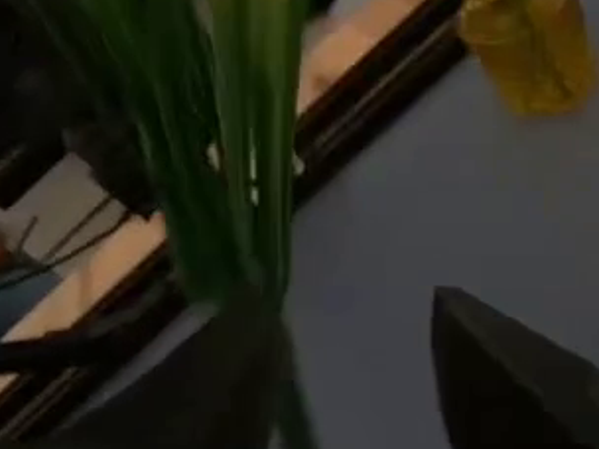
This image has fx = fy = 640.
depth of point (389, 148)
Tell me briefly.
Point (389, 148) sits 0.490 m from the camera.
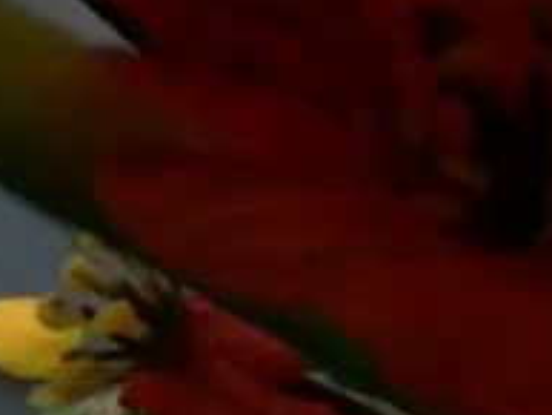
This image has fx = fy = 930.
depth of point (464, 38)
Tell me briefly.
Point (464, 38) sits 0.069 m from the camera.
